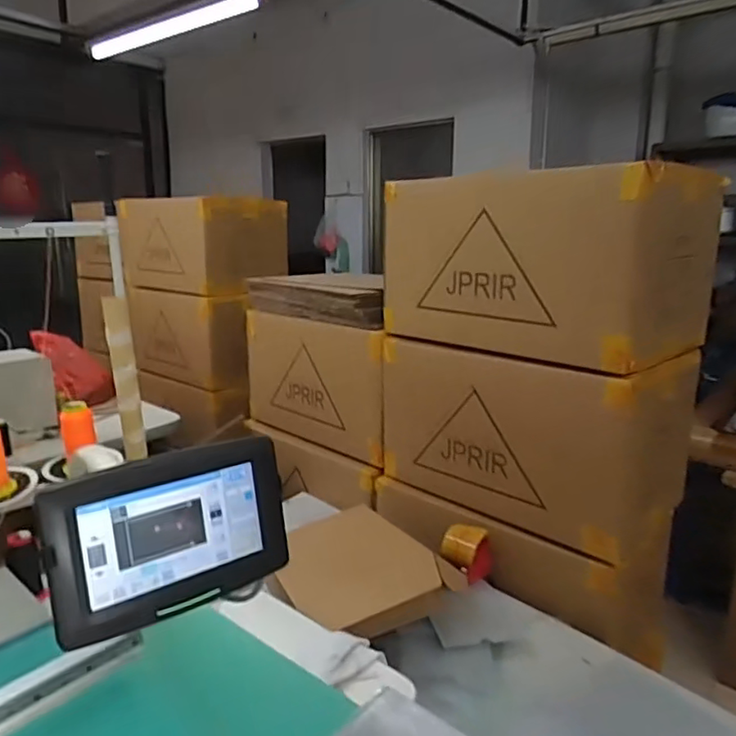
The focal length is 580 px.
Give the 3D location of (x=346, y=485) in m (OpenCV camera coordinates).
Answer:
(-0.058, 0.322, 1.602)

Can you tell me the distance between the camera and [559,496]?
44.59 inches

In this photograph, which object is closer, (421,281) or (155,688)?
(155,688)

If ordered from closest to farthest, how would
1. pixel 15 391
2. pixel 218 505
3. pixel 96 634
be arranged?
1. pixel 96 634
2. pixel 218 505
3. pixel 15 391

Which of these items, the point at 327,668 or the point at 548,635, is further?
the point at 548,635

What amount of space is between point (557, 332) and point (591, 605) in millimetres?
537

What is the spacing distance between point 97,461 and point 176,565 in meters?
0.282

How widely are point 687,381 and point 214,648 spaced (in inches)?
43.04

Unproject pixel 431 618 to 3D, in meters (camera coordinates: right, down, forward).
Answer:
(0.113, 0.442, 1.036)

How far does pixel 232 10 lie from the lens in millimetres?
2136

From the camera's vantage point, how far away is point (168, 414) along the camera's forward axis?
2.021 m

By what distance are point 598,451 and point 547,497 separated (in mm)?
143

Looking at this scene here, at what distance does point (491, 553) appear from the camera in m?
1.249

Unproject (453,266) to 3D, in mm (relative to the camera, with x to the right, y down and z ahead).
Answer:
(185, -219, 1249)

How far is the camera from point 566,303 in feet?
3.494

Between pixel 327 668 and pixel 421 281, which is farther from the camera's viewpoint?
pixel 421 281

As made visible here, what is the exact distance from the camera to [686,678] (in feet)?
5.467

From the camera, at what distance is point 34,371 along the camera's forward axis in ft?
5.895

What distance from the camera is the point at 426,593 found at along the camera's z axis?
1040 mm

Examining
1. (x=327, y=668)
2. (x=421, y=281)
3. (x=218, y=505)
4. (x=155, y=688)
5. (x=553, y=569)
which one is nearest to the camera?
(x=218, y=505)

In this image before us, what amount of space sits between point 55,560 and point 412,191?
1.043 m

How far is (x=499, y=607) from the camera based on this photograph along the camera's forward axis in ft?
3.494

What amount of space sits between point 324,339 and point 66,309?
1.384 m
